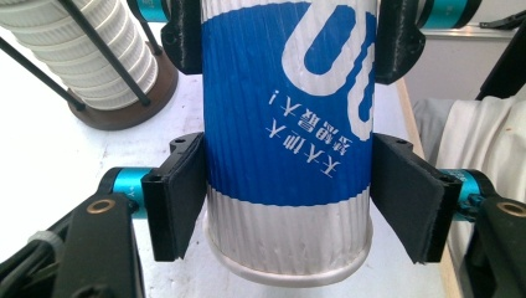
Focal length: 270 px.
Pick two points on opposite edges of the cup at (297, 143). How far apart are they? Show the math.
Physical size ≈ 5.0 cm
Opposite edges: (206, 143), (371, 143)
Size in the image = 371 - 206 = 165 px
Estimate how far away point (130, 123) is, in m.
0.243
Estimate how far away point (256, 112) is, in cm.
7.1
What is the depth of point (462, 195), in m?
0.068
